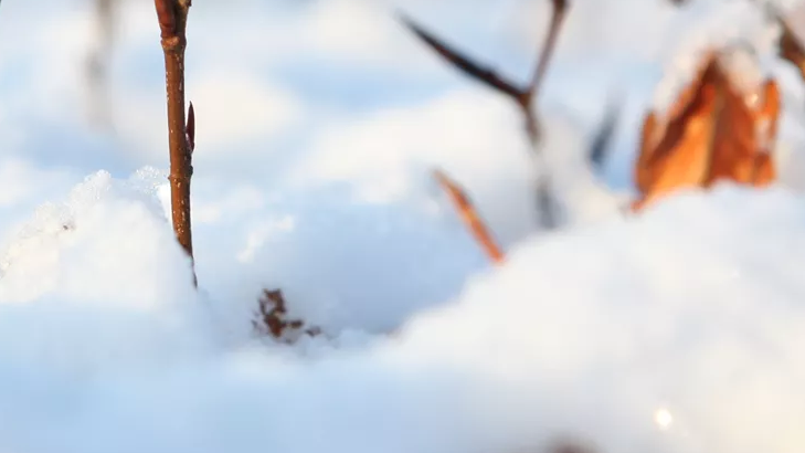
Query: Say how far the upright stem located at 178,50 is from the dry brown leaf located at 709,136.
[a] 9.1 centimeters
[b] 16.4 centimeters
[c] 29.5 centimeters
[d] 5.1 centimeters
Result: a
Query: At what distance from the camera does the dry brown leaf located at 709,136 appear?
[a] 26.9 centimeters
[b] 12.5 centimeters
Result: a
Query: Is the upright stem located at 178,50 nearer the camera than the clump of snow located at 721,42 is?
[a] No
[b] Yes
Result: b
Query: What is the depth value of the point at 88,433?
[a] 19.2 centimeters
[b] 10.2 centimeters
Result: a
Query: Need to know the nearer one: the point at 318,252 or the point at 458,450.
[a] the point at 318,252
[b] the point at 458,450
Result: b
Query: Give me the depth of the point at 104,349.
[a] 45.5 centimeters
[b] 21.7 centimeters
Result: b
